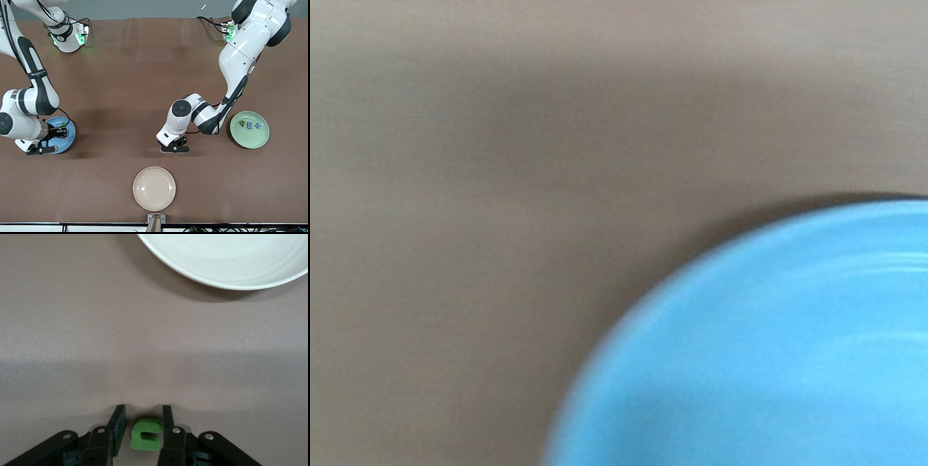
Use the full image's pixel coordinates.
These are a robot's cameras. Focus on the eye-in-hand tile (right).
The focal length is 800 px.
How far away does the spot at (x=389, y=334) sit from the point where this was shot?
It's about 25.0 centimetres away.
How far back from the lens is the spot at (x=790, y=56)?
Depth: 21.0 centimetres.
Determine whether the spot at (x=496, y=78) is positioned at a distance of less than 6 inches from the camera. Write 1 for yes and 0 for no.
0
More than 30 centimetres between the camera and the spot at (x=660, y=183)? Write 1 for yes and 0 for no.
0
